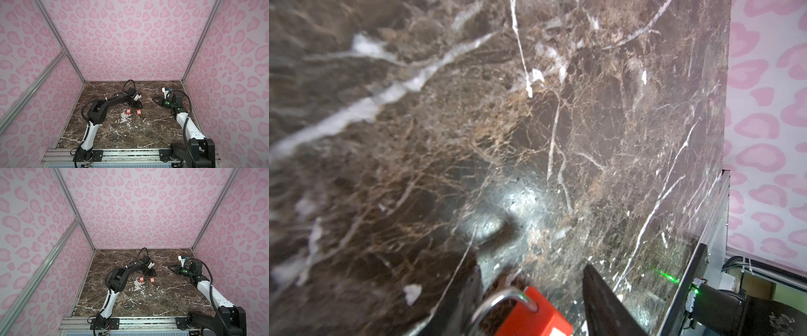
Which way, and how far, should the hand shift sideways to be centered on the red padlock at pixel <531, 315>? Answer in a sentence.
Answer: The left-right offset of the red padlock at pixel <531, 315> with respect to the end effector is 1mm right.
